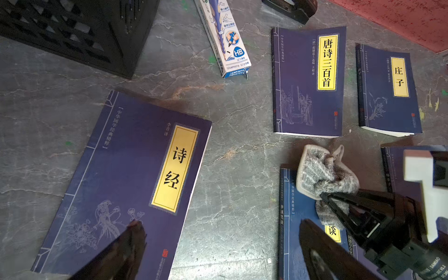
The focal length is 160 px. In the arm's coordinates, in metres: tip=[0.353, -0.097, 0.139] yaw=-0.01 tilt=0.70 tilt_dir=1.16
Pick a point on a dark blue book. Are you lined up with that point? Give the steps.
Dark blue book: at (136, 174)
Where the gripper would land if lowered straight down: (192, 194)
Error right in the picture ≈ -0.067 m
Error up in the picture ≈ 0.027 m
Picture right, in the arm's axes = (cos(yaw), sin(yaw)) = (cos(-0.01), sin(-0.01)) = (1.000, -0.010)
Picture up, in the arm's axes = (-sin(yaw), cos(yaw)) = (0.010, 1.000)
Move = error right × picture right + error up × picture up = -0.067 × (1.000, -0.010) + 0.027 × (0.010, 1.000) = (-0.067, 0.028) m
New position = tip + move = (0.353, -0.097) + (-0.067, 0.028) = (0.286, -0.069) m
Length of the move = √((-0.067)² + 0.028²) = 0.073 m
Lined up (within 0.02 m)? 0.073 ≥ 0.02, so no
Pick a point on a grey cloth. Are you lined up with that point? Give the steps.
Grey cloth: at (324, 175)
Where the gripper would land if lowered straight down: (192, 194)
Error right in the picture ≈ 0.197 m
Error up in the picture ≈ 0.022 m
Picture right, in the arm's axes = (cos(yaw), sin(yaw)) = (cos(-0.01), sin(-0.01)) = (1.000, -0.010)
Picture up, in the arm's axes = (-sin(yaw), cos(yaw)) = (0.010, 1.000)
Move = error right × picture right + error up × picture up = 0.197 × (1.000, -0.010) + 0.022 × (0.010, 1.000) = (0.197, 0.020) m
New position = tip + move = (0.353, -0.097) + (0.197, 0.020) = (0.550, -0.077) m
Length of the move = √(0.197² + 0.020²) = 0.198 m
Lined up (within 0.02 m)? 0.198 ≥ 0.02, so no
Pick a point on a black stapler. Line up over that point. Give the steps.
Black stapler: at (301, 11)
Where the gripper would land if lowered straight down: (192, 194)
Error right in the picture ≈ 0.195 m
Error up in the picture ≈ 0.311 m
Picture right, in the arm's axes = (cos(yaw), sin(yaw)) = (cos(-0.01), sin(-0.01)) = (1.000, -0.010)
Picture up, in the arm's axes = (-sin(yaw), cos(yaw)) = (0.010, 1.000)
Move = error right × picture right + error up × picture up = 0.195 × (1.000, -0.010) + 0.311 × (0.010, 1.000) = (0.198, 0.309) m
New position = tip + move = (0.353, -0.097) + (0.198, 0.309) = (0.551, 0.212) m
Length of the move = √(0.198² + 0.309²) = 0.367 m
Lined up before the move (within 0.02 m)? 0.367 ≥ 0.02, so no
